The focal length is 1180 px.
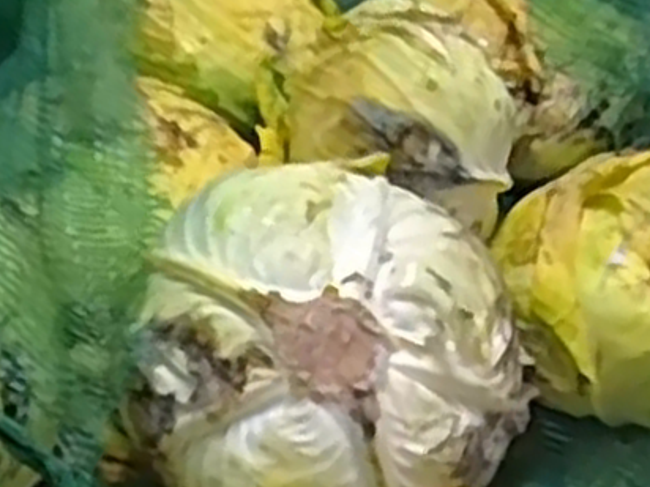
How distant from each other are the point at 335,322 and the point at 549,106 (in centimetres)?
31.1

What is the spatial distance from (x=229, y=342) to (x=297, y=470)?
0.215 ft

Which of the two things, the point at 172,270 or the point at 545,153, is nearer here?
the point at 172,270

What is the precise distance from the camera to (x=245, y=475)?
1.725ft

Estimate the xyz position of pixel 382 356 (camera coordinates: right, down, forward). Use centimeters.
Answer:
(2.6, 5.2, 53.3)

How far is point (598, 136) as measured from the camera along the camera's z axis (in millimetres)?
796

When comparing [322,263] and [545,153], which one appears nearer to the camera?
[322,263]

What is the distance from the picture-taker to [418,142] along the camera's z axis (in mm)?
650

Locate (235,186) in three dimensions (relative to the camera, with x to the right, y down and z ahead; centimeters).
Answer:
(-4.3, -2.6, 57.1)

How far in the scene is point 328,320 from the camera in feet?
1.752

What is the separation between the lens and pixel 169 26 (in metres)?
0.786

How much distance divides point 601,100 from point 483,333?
276mm

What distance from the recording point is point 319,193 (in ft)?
1.871

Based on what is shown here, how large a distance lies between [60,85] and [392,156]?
0.656ft

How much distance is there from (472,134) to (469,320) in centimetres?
13.7

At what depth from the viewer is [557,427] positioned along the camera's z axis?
2.091ft

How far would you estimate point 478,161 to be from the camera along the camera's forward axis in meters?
0.659

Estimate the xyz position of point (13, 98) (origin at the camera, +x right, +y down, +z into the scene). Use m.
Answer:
(-0.172, -0.079, 0.665)

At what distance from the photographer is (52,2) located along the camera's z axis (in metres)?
0.766

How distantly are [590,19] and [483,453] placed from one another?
363 millimetres
